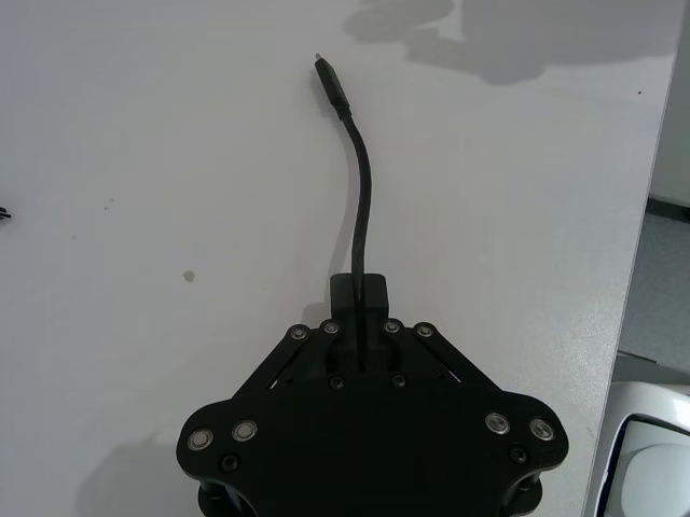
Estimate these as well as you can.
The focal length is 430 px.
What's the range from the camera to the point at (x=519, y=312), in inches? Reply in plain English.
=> The point at (x=519, y=312) has a depth from the camera of 7.0 in.
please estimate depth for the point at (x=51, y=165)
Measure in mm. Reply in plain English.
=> The z-distance from the camera to the point at (x=51, y=165) is 228 mm.
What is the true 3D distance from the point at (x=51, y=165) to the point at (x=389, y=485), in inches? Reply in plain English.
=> In the real scene, the point at (x=51, y=165) and the point at (x=389, y=485) are separated by 9.4 in, point to point.
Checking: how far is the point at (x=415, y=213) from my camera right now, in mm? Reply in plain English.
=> The point at (x=415, y=213) has a depth from the camera of 200 mm.
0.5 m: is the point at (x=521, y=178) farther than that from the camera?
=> No
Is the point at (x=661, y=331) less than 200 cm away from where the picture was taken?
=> Yes
